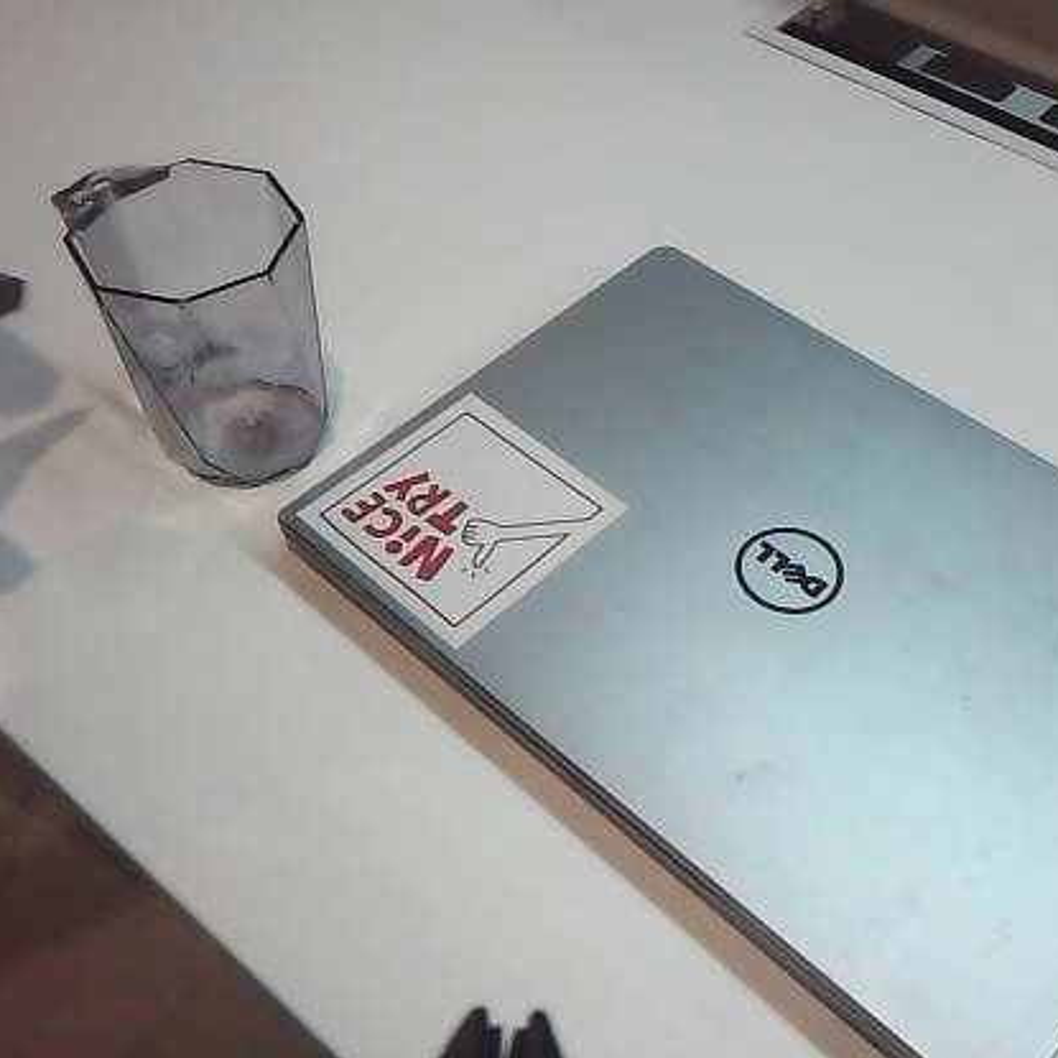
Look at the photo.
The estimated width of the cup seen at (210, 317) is 7.4 cm.
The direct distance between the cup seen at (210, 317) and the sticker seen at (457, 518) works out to 11.1 cm.
